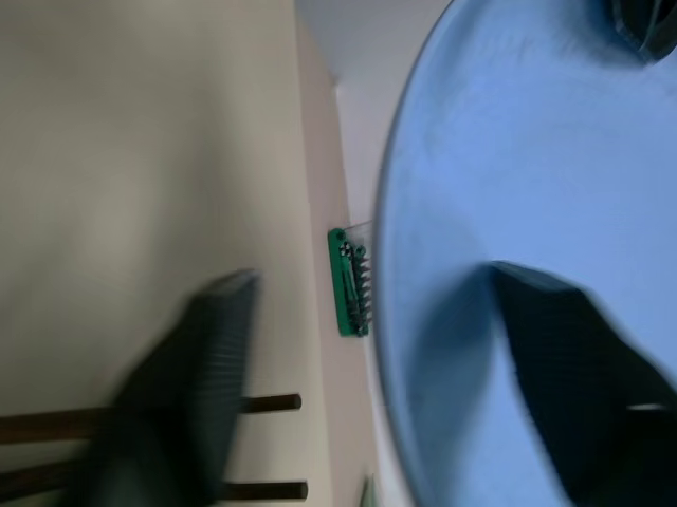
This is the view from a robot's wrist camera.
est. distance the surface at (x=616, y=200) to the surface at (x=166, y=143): 0.253 m.
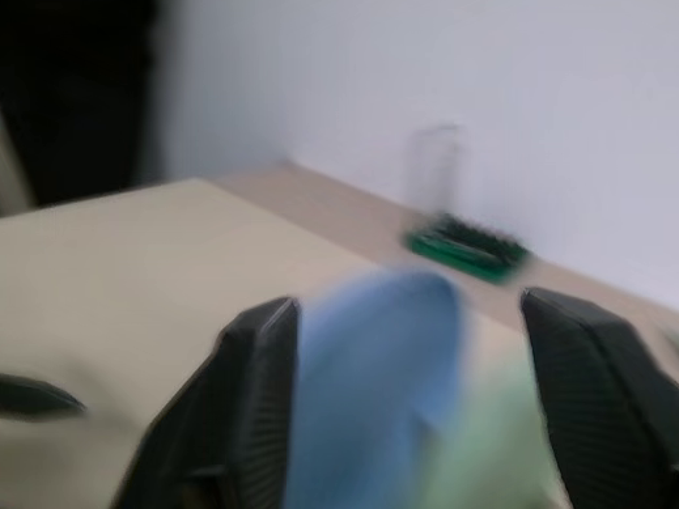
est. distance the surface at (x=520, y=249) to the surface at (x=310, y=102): 0.429 m.
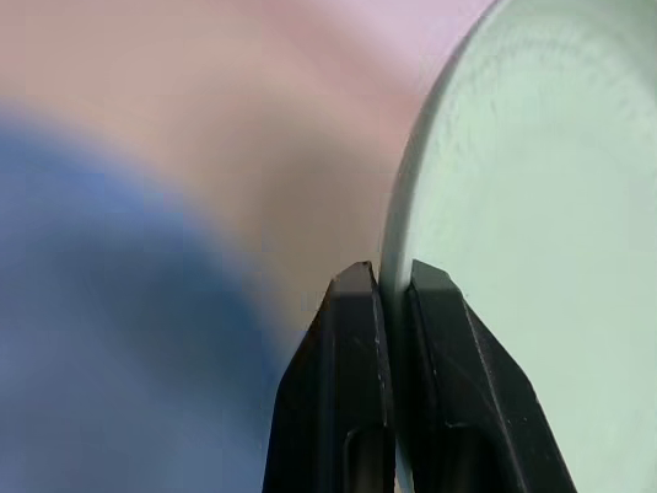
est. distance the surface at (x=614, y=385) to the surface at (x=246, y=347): 0.129 m.
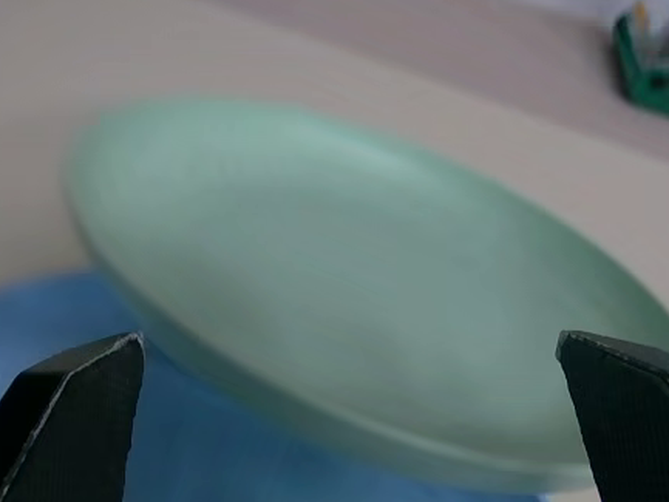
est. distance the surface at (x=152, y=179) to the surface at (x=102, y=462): 0.128 m.
